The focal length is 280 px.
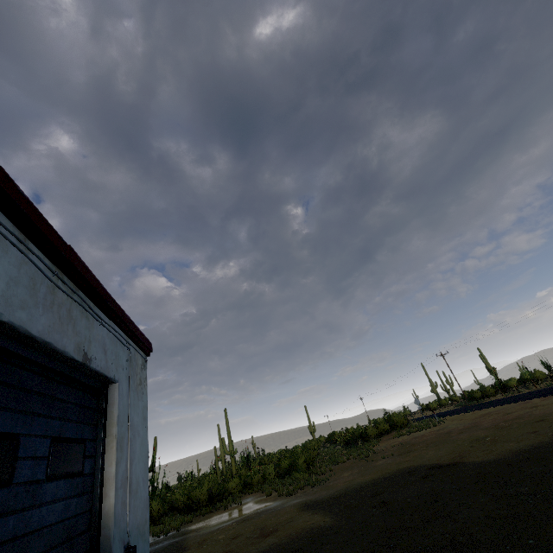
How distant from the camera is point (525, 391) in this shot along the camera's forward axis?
31.8 meters

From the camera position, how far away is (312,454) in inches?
1238

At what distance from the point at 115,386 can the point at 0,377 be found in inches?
72.0

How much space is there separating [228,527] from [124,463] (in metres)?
11.3

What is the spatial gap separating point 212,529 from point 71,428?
13827 millimetres

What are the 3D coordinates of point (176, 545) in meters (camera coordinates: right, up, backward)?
(-4.13, -11.13, -11.44)

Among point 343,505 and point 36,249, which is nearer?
point 36,249

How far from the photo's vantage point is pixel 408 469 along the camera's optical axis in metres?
12.0

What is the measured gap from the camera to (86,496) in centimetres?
295

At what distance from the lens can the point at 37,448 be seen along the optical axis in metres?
2.35

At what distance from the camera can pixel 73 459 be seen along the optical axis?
2.83 meters

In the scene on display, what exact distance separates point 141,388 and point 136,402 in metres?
0.34

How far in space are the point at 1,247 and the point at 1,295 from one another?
376 mm

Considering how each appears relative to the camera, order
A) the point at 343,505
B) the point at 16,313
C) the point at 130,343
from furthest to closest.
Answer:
1. the point at 343,505
2. the point at 130,343
3. the point at 16,313

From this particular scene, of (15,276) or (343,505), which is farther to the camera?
(343,505)

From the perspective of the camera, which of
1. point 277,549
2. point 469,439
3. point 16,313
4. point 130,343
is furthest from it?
point 469,439

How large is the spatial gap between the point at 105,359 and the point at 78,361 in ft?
2.26

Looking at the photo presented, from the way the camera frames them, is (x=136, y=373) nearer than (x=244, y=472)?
Yes

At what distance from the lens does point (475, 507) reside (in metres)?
5.89

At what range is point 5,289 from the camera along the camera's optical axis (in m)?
2.06

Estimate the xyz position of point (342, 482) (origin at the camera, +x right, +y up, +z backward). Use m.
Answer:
(3.31, -10.32, -13.84)

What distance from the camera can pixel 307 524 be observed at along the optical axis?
830cm

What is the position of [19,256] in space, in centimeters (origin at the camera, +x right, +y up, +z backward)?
(-211, 17, -227)
